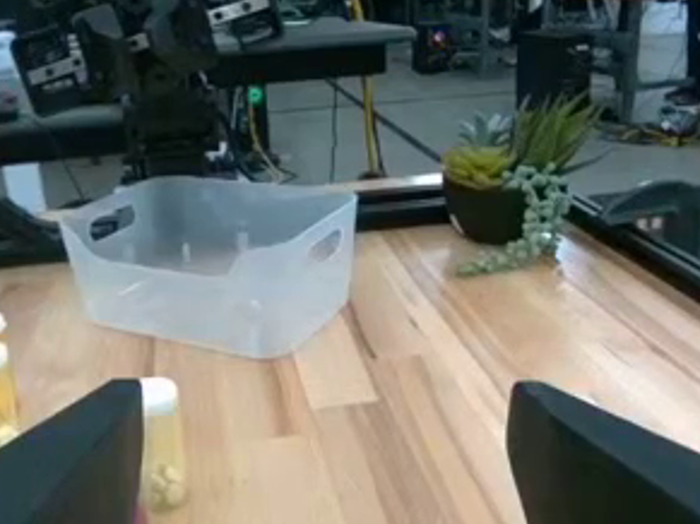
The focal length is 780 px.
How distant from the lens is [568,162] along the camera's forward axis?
70.0cm

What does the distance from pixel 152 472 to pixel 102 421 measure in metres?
0.304

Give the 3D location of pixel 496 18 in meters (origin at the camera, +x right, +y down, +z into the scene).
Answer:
(0.926, -1.573, 5.205)

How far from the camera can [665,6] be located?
4.484 metres

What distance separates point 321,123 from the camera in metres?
3.448

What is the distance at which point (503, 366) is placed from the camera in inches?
20.03

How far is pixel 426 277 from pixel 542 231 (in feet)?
0.345

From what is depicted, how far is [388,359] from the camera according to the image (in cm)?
51.8

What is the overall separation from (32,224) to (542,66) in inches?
172.69

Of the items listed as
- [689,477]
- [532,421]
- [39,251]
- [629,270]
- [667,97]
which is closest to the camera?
[689,477]

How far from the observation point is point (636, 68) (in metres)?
4.427

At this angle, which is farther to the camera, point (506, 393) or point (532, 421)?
point (506, 393)

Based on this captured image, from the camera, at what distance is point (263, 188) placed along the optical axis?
24.51 inches

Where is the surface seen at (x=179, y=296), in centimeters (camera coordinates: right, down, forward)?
(-11.8, 2.4, 52.5)

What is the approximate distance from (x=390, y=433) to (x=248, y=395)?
3.77 inches

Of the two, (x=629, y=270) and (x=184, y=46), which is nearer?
(x=184, y=46)

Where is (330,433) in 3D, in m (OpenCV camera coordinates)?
(-0.012, 0.097, 0.439)

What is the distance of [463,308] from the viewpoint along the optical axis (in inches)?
23.38

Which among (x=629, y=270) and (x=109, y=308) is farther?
(x=629, y=270)

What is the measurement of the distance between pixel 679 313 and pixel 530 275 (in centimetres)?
11.7

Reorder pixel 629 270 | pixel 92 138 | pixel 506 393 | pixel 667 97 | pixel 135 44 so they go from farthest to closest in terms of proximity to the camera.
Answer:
pixel 667 97
pixel 92 138
pixel 629 270
pixel 135 44
pixel 506 393

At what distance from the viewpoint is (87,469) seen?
0.253 ft

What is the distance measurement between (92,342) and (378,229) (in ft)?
1.042
